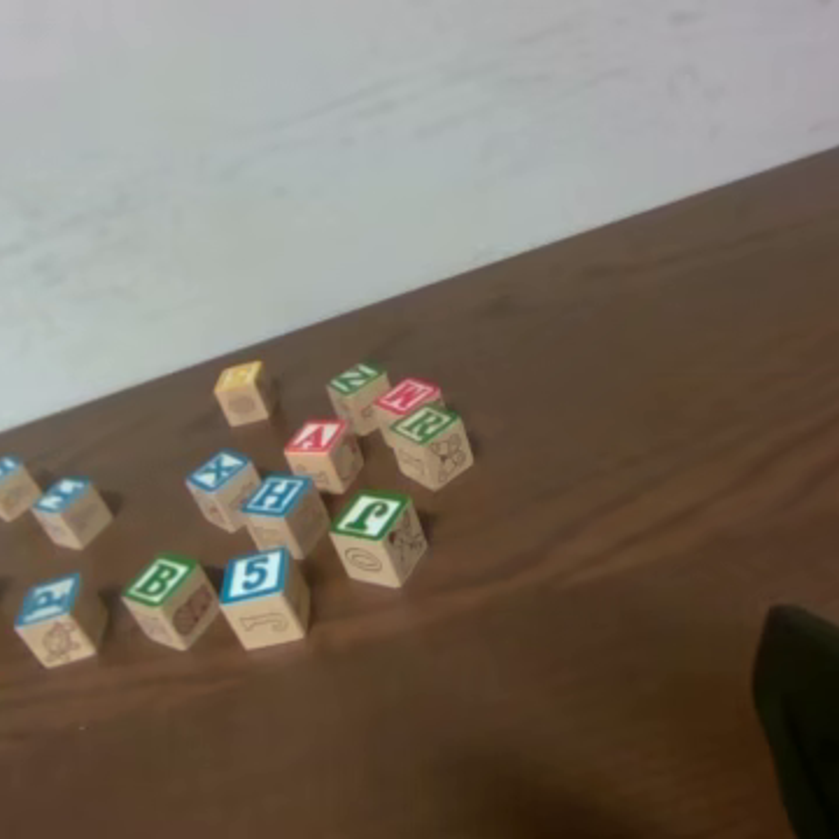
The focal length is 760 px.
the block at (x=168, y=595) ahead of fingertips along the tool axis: 207mm
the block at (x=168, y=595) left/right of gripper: left
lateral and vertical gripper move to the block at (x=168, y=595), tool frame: left 85mm and down 146mm
